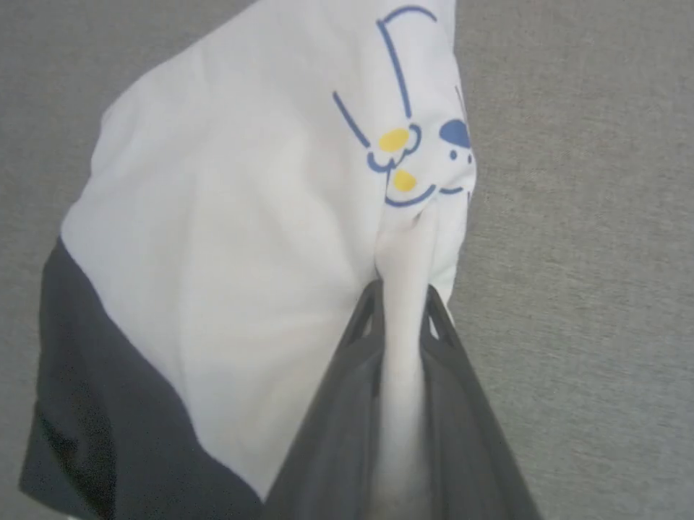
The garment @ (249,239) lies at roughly 6 inches from the camera.
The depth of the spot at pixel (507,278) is 6 inches.
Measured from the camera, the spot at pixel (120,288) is 6 inches away.
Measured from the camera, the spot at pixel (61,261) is 7 inches away.
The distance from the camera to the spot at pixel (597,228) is 6 inches.
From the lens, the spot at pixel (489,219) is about 6 inches away.
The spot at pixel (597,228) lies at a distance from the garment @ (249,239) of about 6 inches.
